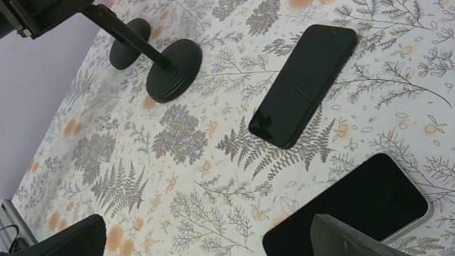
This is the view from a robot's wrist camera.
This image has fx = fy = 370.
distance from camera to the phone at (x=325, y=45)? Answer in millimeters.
~401 millimeters.
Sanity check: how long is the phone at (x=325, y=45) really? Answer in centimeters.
~14.5 centimeters.
